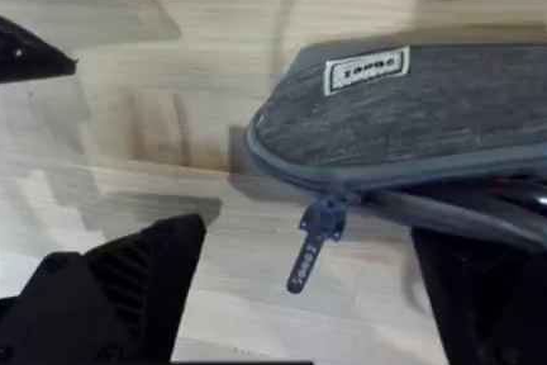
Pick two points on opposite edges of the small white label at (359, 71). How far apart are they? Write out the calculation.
Actual size ≈ 3.6 cm
Endpoints: (324, 79), (409, 62)
Size in pixels = sqrt((409 - 324)^2 + (79 - 62)^2) = 87 px
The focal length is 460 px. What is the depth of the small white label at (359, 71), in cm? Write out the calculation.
Depth = focal length * actual size / size in pixels = 460 * 3.6 / 87 = 19.0 cm
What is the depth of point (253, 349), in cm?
33.2
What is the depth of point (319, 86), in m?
0.20
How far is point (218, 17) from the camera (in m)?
0.25
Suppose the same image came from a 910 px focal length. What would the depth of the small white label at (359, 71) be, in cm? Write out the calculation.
Depth = focal length * actual size / size in pixels = 910 * 3.6 / 87 = 37.7 cm
